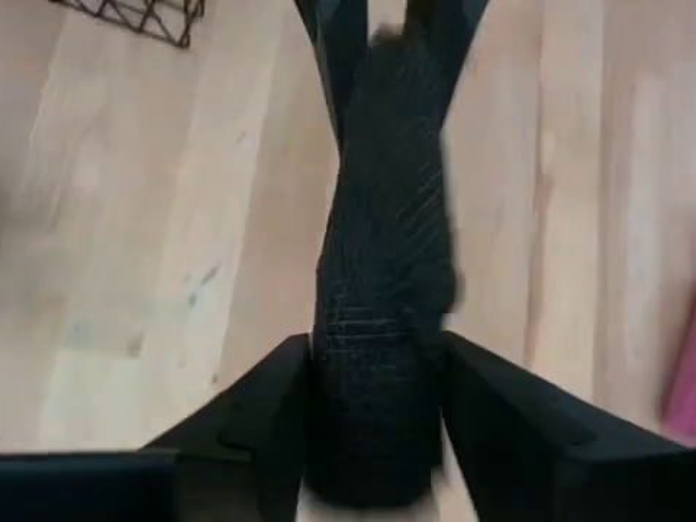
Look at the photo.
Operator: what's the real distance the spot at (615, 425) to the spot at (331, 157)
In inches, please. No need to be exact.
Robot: Roughly 10 inches
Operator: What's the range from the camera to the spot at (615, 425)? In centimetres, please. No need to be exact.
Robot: Roughly 6 centimetres
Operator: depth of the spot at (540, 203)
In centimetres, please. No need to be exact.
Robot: Roughly 32 centimetres
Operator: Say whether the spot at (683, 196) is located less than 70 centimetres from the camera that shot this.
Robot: Yes
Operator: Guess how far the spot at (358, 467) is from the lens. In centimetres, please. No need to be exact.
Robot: Roughly 9 centimetres
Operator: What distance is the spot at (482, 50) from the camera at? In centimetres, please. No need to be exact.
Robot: Roughly 34 centimetres
